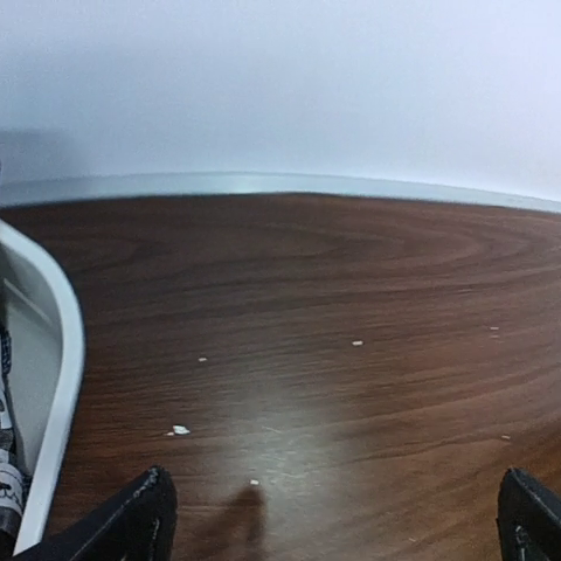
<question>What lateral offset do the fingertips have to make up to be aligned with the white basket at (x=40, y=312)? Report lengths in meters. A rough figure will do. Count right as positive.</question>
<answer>-0.17</answer>
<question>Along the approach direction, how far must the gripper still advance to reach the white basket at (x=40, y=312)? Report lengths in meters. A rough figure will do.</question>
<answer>0.10</answer>
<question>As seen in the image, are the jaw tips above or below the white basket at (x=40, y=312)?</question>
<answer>below</answer>
